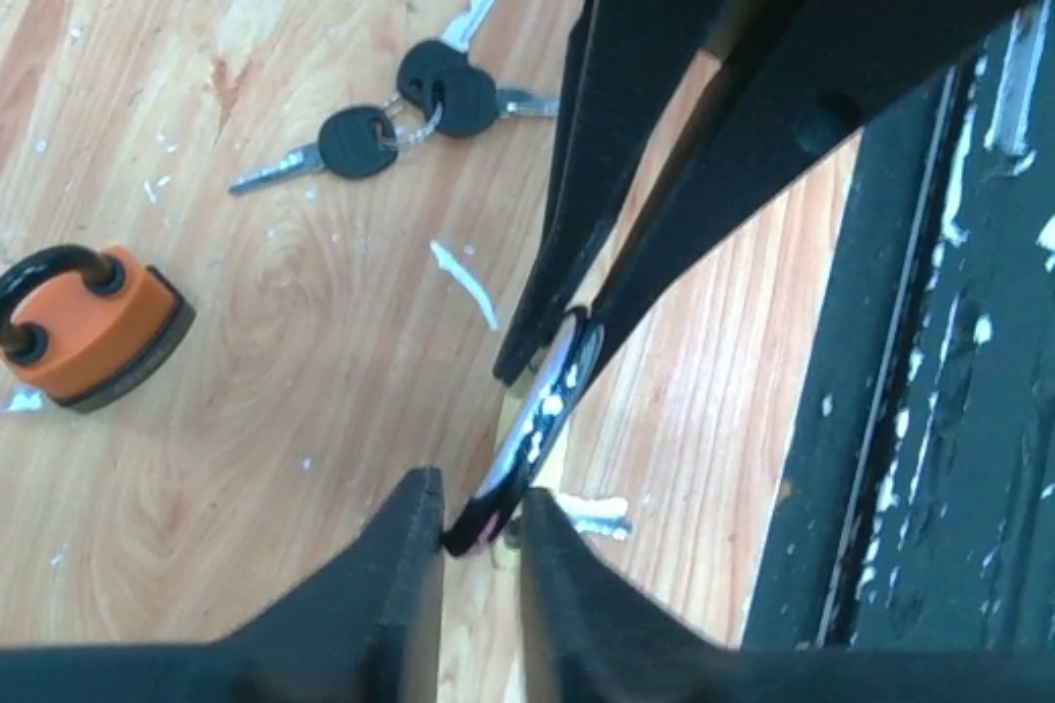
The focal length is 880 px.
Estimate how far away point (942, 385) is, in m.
0.279
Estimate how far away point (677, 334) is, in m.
0.275
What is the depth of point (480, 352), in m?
0.270
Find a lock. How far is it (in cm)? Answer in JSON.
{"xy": [96, 334], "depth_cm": 22.3}
